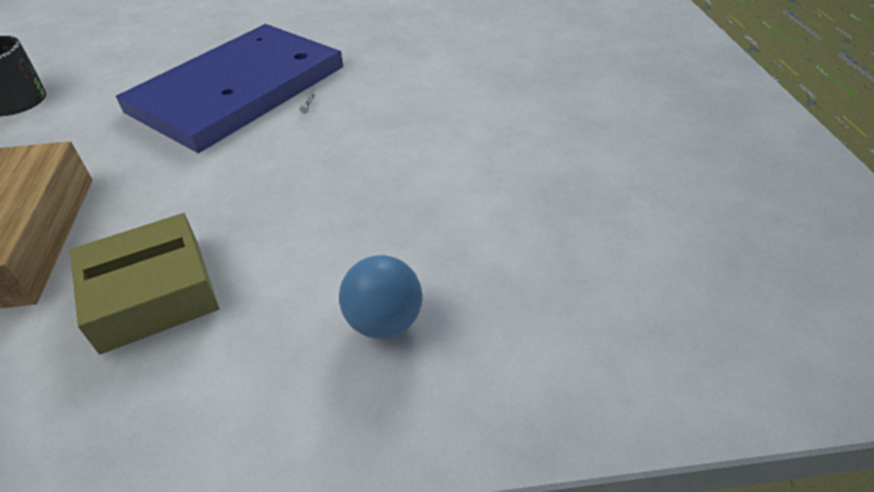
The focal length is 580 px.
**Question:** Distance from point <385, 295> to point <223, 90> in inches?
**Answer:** 11

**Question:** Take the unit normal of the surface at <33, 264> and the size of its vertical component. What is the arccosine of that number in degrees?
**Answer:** 90

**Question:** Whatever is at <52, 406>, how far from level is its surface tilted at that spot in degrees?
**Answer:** 0

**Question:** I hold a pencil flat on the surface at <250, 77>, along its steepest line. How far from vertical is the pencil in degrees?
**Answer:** 90

